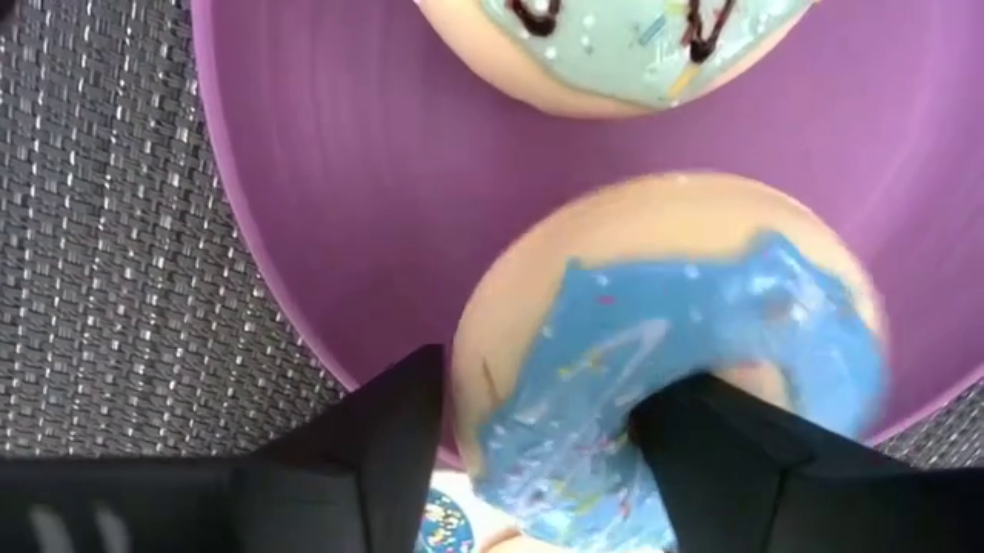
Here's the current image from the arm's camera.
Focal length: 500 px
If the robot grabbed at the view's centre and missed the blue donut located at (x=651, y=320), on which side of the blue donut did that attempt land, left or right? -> Left
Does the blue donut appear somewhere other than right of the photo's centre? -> No
